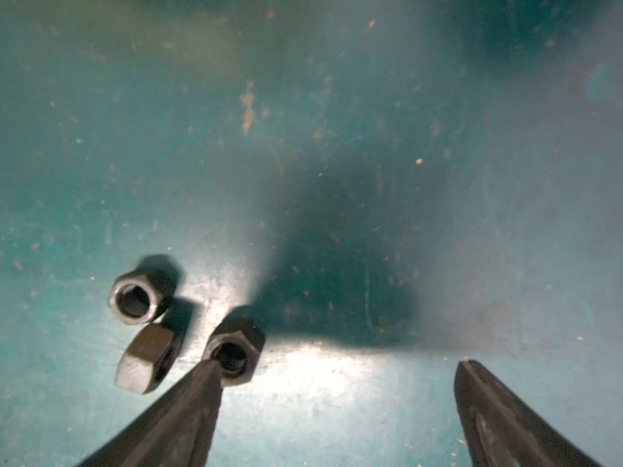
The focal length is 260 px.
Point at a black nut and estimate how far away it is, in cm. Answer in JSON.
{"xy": [140, 299], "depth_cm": 10.6}
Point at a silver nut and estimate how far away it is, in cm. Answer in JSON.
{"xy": [145, 364], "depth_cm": 9.0}
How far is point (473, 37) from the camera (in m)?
0.102
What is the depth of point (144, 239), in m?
0.105
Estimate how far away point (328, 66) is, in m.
0.101
